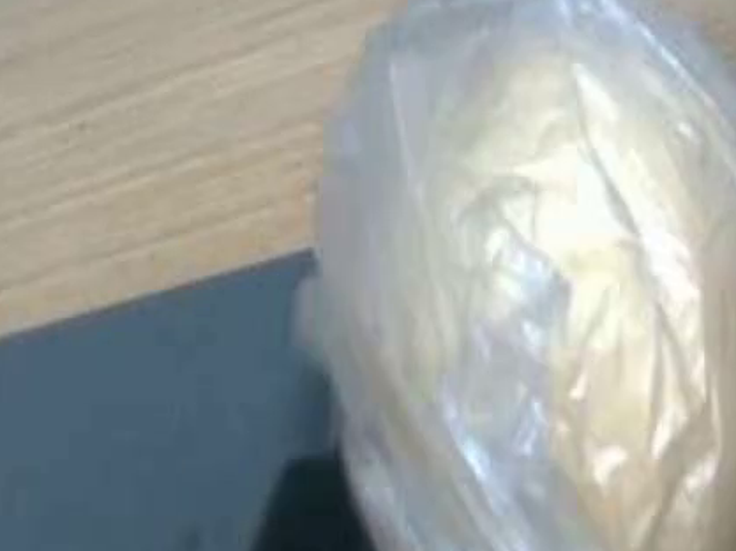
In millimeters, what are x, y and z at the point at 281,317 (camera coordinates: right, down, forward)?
(-18, 7, 197)

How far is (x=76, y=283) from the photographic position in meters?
0.235

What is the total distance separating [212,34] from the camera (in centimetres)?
31.9

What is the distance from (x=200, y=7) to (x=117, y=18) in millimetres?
33

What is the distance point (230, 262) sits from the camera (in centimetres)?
22.4

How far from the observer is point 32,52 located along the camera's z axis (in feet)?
1.127

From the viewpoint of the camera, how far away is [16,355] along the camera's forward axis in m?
0.208

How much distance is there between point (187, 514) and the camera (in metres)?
0.167

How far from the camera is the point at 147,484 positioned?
0.175 meters

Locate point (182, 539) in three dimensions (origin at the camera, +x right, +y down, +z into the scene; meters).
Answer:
(-0.034, 0.037, 0.163)

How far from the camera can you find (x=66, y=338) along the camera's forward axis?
8.18 inches

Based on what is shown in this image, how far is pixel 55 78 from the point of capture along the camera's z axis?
0.325 meters

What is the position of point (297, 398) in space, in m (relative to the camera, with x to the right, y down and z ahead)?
(-0.014, 0.019, 0.178)
